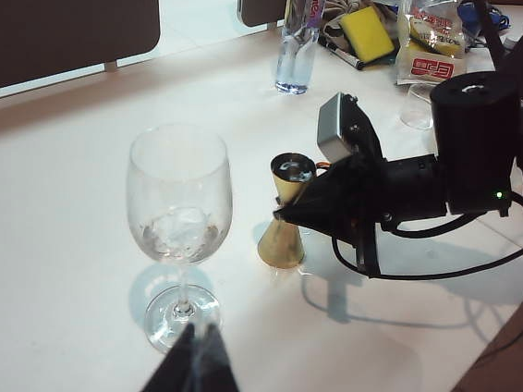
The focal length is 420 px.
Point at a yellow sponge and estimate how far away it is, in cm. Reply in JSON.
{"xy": [365, 31], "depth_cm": 84.5}
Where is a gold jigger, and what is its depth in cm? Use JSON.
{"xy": [281, 251], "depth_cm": 44.9}
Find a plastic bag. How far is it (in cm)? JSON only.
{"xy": [431, 56], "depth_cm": 75.2}
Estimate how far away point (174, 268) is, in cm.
44.7
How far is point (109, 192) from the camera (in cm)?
53.0
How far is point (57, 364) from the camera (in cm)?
36.3
